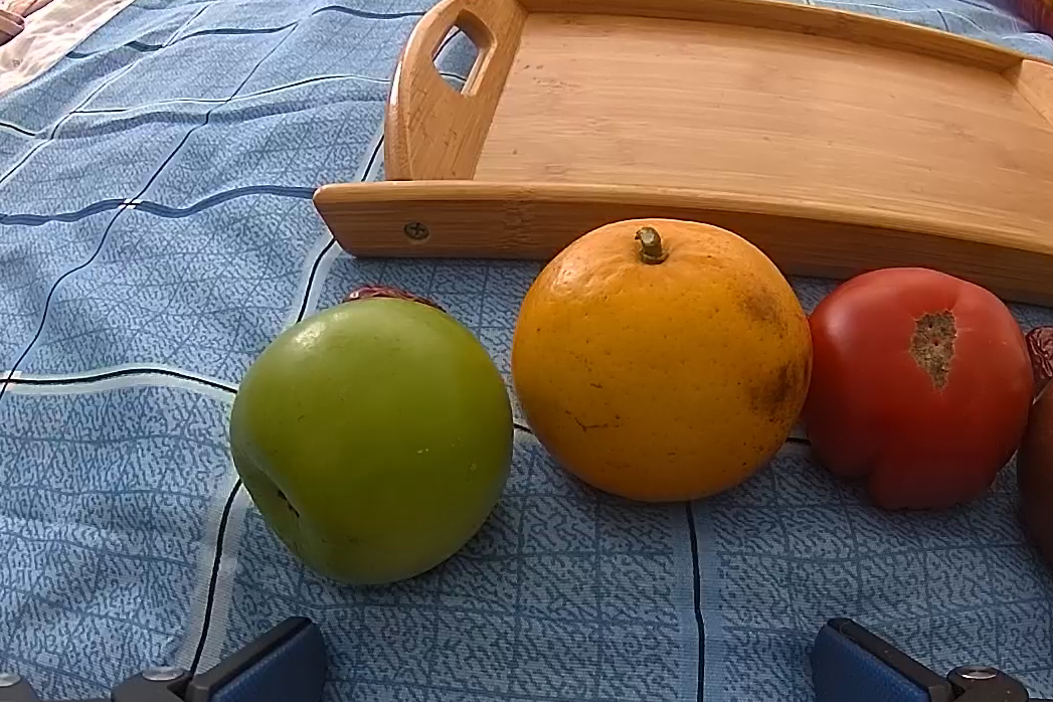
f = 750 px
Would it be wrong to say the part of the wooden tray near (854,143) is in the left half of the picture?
Yes

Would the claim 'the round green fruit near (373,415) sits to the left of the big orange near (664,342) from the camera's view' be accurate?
Yes

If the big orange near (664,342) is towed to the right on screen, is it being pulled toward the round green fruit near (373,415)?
No

